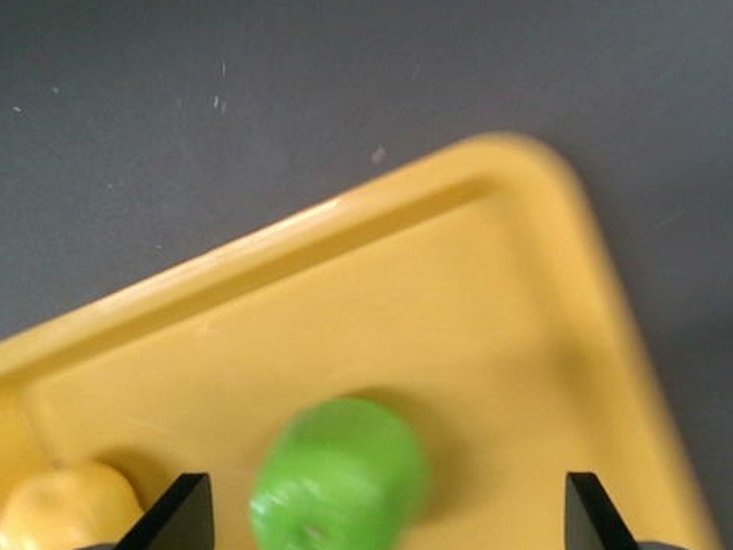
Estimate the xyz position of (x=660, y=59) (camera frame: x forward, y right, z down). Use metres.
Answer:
(0.246, 0.126, -0.092)

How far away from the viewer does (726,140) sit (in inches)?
9.64

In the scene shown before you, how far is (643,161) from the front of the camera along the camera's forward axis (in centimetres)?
25.2

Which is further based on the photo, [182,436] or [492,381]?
[182,436]

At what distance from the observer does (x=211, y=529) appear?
154 millimetres

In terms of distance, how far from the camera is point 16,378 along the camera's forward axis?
0.307 meters

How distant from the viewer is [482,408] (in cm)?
27.6

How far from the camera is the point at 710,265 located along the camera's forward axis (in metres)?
0.252

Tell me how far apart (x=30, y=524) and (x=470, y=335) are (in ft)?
0.696

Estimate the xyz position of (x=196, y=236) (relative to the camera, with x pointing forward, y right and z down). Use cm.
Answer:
(29.9, -8.2, -1.9)

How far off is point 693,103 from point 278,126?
184mm

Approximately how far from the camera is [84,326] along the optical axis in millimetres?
284

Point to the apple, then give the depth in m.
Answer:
(338, 493), 0.229 m

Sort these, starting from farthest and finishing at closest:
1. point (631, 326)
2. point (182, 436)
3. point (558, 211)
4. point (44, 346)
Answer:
point (182, 436)
point (44, 346)
point (631, 326)
point (558, 211)

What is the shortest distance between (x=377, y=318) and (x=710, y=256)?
152 millimetres

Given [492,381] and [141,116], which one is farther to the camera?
[141,116]

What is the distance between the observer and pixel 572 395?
0.871 feet

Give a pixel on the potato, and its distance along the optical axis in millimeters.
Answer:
[58, 516], 274 millimeters

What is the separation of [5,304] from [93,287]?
0.052 metres
